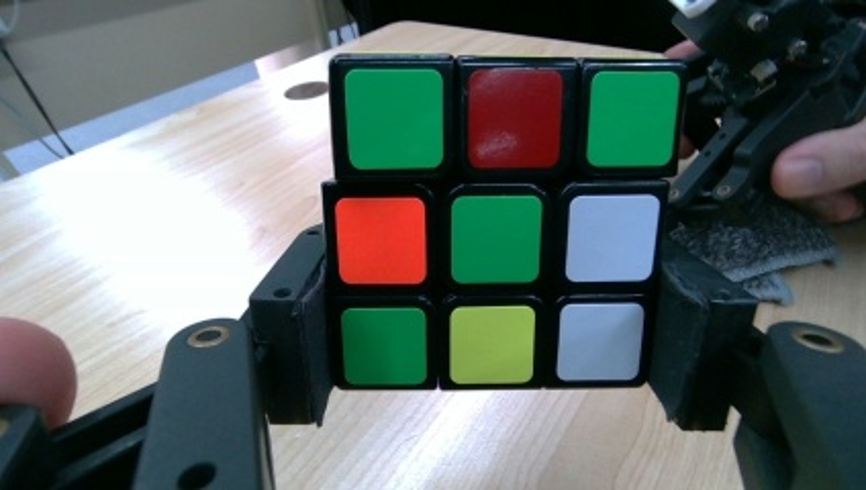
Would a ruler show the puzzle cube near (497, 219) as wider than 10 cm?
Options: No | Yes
No
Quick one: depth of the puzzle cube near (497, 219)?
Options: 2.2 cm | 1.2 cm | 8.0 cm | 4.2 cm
8.0 cm
